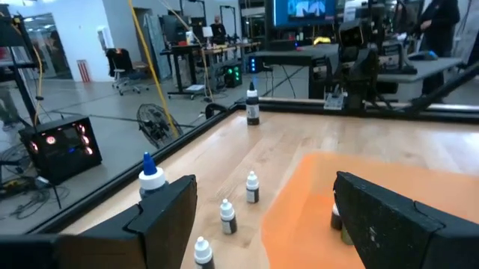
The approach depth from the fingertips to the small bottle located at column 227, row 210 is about 154 millimetres.
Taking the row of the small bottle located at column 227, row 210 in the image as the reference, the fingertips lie above it.
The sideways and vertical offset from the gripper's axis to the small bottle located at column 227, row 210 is 28 millimetres left and 132 millimetres down.
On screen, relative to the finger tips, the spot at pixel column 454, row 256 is lower.
